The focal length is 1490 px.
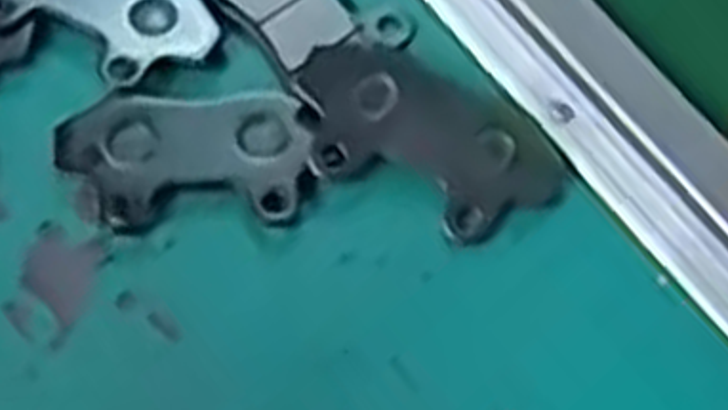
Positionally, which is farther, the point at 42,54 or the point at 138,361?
the point at 42,54

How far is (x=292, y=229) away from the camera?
0.40 meters

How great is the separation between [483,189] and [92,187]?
0.343 ft

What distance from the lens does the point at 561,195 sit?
1.326 ft

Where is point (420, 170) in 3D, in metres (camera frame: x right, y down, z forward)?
(0.015, -0.009, 0.403)

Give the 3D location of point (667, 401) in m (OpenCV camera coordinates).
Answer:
(0.078, 0.050, 0.378)

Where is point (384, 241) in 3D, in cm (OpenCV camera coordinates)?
(0.5, 1.0, 39.9)

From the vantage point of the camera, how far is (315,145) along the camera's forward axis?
0.40 metres

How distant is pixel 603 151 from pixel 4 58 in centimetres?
16.8

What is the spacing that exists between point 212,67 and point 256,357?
0.09m

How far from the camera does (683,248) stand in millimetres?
399

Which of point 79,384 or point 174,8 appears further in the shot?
point 174,8

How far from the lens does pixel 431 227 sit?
400mm

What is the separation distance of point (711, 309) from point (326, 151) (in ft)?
0.36

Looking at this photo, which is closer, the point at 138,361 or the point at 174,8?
the point at 138,361

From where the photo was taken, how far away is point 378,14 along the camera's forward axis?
0.43 metres

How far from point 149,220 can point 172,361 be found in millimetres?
39

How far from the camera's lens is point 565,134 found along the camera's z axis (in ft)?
1.35

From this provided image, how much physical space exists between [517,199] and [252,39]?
3.49 inches

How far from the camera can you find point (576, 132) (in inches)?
16.26

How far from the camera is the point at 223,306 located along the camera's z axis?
39.1cm
